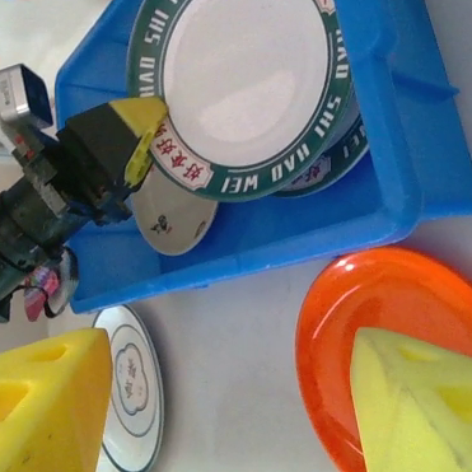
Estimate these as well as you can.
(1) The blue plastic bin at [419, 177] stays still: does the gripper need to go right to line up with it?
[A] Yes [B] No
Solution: [A] Yes
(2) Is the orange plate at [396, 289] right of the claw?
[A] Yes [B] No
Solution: [A] Yes
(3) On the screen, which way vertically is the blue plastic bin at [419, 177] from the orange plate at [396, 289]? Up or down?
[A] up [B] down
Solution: [A] up
